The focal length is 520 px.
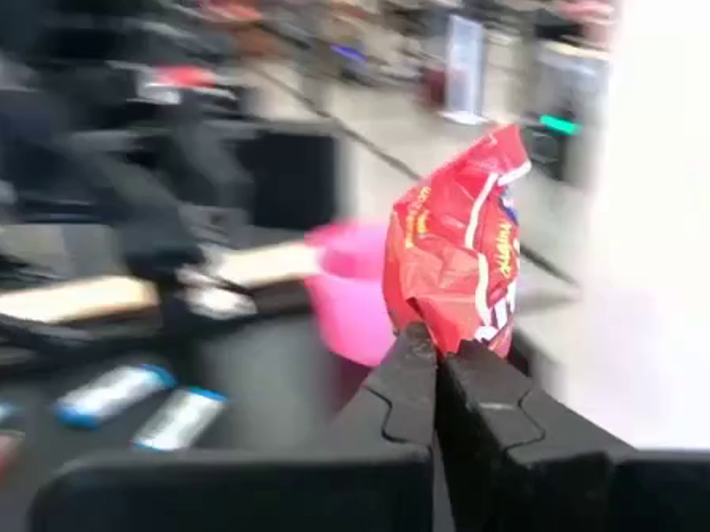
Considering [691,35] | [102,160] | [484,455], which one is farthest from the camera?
[102,160]

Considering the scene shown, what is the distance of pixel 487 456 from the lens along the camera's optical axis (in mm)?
69

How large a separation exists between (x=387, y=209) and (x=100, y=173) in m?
2.95

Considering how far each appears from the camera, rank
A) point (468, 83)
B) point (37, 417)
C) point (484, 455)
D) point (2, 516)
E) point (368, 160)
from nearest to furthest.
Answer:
1. point (484, 455)
2. point (2, 516)
3. point (37, 417)
4. point (368, 160)
5. point (468, 83)

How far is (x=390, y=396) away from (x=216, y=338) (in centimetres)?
60.0

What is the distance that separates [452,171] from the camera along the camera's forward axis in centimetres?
10.7

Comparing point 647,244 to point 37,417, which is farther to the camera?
point 37,417

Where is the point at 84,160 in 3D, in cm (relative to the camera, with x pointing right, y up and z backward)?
(-11.6, 4.5, -22.5)

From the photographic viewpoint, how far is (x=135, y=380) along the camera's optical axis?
567 mm

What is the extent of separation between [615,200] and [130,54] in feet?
0.80

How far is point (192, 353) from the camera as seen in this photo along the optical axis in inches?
24.31

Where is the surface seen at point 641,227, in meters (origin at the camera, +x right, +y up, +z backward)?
(0.116, 0.016, -0.202)

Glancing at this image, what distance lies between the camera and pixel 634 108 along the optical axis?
7.62 inches

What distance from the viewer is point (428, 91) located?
528.0cm

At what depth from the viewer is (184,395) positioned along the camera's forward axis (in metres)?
0.55

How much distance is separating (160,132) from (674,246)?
257mm

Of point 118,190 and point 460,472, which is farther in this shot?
point 118,190

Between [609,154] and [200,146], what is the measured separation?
21.1 centimetres

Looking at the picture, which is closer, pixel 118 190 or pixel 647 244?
pixel 647 244

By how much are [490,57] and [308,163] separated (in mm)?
3071

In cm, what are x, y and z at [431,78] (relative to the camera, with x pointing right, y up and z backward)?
(79.4, 193.0, -525.3)

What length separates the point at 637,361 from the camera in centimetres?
21.9

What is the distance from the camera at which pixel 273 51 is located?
5.03 meters
